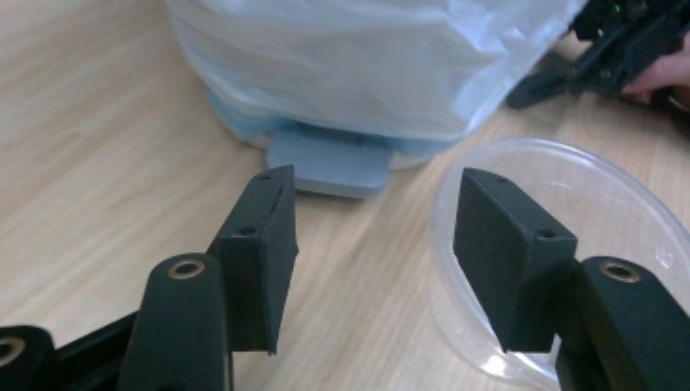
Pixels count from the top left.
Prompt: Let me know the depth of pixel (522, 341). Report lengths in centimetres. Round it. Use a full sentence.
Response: Pixel (522, 341) is at a depth of 8 centimetres.

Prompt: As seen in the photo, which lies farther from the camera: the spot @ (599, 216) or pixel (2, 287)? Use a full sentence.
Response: Of the two, the spot @ (599, 216) and pixel (2, 287), the farther is the spot @ (599, 216).

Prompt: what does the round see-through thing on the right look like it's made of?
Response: clear plastic

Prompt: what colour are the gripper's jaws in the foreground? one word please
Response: black

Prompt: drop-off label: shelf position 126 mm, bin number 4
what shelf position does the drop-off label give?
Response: the label gives a shelf position of 126 mm.

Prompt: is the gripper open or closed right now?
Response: the gripper is open.

